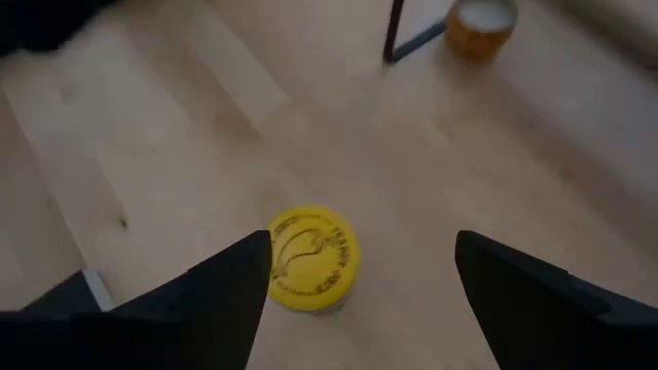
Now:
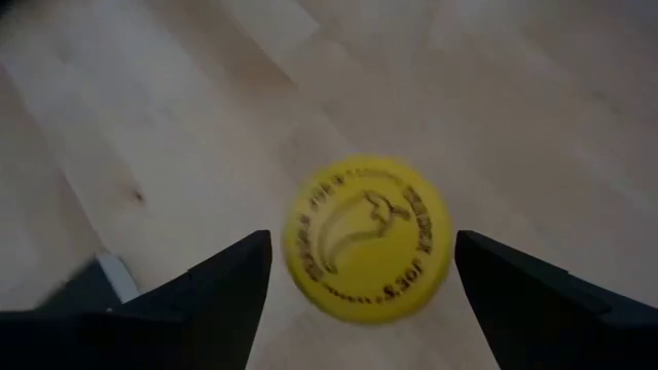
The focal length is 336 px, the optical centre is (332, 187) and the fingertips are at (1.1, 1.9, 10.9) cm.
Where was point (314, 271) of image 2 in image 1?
[274, 274]
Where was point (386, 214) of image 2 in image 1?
[320, 242]
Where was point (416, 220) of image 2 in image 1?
[339, 248]
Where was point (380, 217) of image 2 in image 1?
[317, 244]
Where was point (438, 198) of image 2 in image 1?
[353, 235]
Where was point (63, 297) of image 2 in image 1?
[43, 305]
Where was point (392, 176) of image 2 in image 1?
[326, 219]
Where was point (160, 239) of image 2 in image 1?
[139, 259]
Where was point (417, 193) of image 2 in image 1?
[341, 231]
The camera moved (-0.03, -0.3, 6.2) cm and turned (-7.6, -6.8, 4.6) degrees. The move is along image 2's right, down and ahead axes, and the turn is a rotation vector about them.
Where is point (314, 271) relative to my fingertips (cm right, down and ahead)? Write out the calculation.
Same point in image 1: (274, 274)
Lens distortion: small
Without the rotation = (274, 274) rotated by (7.6, 6.8, -4.6) degrees = (320, 230)
Shift in y = 230 - 271 = -41 px
Pixels from centre = 230 - 187 = 43 px
Depth = (focal length × move down - pixels from centre × move ahead) / shift = (336 × (-0.3) - 43 × 6.2) / (-41) = (-100.8 - 266.6) / (-41) = -367.4 / (-41) = 9.0 cm
Right of the camera = (x - centre x) × depth / focal length = (314 - 332) × 9.0 / 336 = -0.5 cm
Down from the camera = (y - centre y) × depth / focal length = (271 - 187) × 9.0 / 336 = 2.2 cm
Offset = (right, down, depth) - fingertips = (-0.5, 2.2, 9.0) - (1.1, 1.9, 10.9) = (-1.6, 0.3, -1.9) cm
Is that point where the fingertips would close? yes
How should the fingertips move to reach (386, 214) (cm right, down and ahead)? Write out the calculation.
Same point in image 1: (320, 242)
Lens distortion: small, but the point shifts too little to triangulate reliably
Depth by eye ≈ 9.1 cm
Right of the camera = (x - centre x) × depth / focal length = (386 - 332) × 9.1 / 336 = 1.5 cm
Down from the camera = (y - centre y) × depth / focal length = (214 - 187) × 9.1 / 336 = 0.7 cm
Offset = (right, down, depth) - fingertips = (1.5, 0.7, 9.1) - (1.1, 1.9, 10.9) = (0.4, -1.2, -1.8) cm
Is that point where the fingertips would close? maybe
